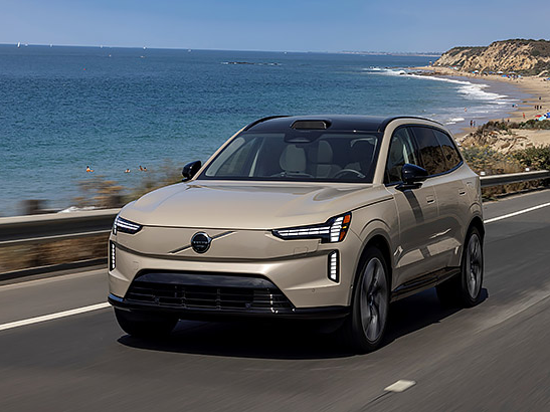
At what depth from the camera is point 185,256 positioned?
600 cm

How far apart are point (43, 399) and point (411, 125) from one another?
4.23 m

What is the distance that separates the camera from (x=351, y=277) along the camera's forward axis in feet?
20.2

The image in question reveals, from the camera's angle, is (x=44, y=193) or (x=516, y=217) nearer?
(x=516, y=217)

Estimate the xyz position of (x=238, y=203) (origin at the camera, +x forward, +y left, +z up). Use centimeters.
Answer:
(628, 25, 2)

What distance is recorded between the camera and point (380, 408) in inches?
207

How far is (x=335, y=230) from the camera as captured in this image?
6.11 m

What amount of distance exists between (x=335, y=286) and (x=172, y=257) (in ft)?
3.54

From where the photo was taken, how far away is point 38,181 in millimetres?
35074

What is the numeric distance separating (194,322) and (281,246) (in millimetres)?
1954

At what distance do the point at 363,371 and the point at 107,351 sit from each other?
186 cm

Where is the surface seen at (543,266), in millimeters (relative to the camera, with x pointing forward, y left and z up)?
(11894, -3455, -783)

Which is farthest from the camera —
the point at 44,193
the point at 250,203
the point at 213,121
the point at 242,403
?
the point at 213,121

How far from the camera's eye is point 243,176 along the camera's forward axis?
24.5 feet

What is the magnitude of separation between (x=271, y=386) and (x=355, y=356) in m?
1.03

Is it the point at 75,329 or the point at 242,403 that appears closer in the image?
the point at 242,403

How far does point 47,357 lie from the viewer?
648cm

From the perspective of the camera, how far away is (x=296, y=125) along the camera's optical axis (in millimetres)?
7737

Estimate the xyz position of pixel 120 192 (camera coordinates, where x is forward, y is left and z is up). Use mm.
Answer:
(13378, 2233, 196)

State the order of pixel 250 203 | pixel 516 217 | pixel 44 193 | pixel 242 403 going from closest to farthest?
pixel 242 403, pixel 250 203, pixel 516 217, pixel 44 193

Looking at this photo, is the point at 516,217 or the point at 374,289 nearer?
the point at 374,289

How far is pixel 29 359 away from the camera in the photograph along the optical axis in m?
6.41

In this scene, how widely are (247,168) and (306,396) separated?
261 centimetres
